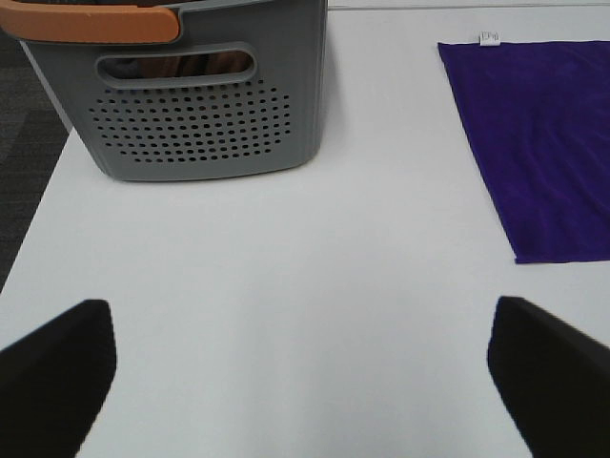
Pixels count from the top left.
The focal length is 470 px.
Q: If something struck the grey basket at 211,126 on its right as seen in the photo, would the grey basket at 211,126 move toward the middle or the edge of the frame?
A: the edge
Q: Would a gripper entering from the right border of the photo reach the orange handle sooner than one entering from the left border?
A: no
